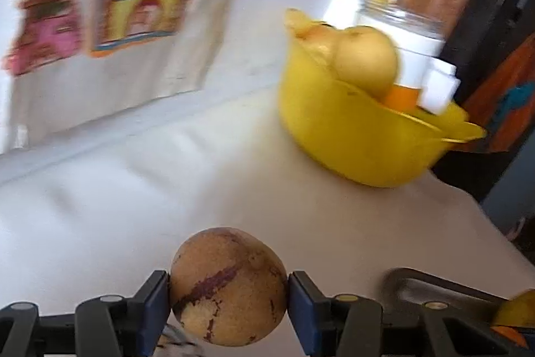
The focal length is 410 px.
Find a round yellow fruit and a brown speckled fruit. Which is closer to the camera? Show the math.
Round yellow fruit: at (364, 61), depth ≈ 27.7 cm
Brown speckled fruit: at (226, 278), depth ≈ 13.3 cm
Comparison: 13.3 < 27.7
Closer to the camera: brown speckled fruit
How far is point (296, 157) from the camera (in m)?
0.38
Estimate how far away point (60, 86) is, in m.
0.21
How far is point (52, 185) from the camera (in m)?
0.24
